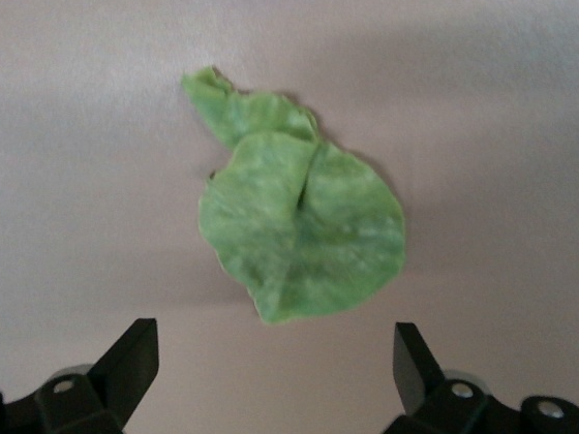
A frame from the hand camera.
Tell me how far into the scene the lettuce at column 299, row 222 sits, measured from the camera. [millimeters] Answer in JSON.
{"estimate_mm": 209}
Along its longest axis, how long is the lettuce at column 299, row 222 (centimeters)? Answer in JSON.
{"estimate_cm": 15.1}
